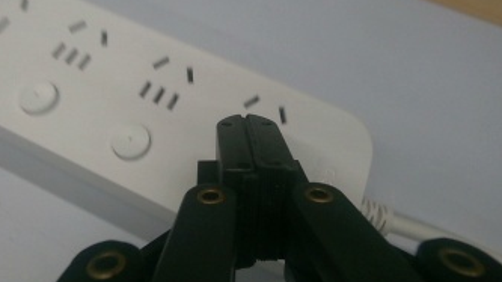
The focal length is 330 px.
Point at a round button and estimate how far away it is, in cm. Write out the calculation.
Location: (131, 139)
Edges: (112, 142), (149, 142)
Size in the image = 149 - 112 = 37 px
True size ≈ 1.4 cm
Depth = focal length · true size / size in the image = 330 · 1.4 / 37 = 12.5 cm
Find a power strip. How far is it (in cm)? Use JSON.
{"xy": [94, 89], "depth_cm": 13.0}
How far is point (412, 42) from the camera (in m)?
0.195
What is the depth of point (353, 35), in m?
0.193
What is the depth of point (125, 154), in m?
0.119
